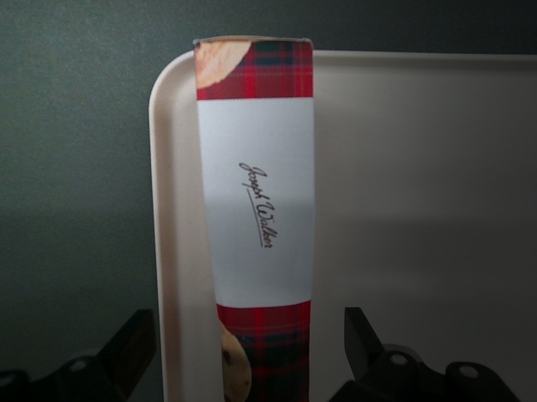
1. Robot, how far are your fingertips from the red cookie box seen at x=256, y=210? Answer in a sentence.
The red cookie box seen at x=256, y=210 is 7.1 cm away.
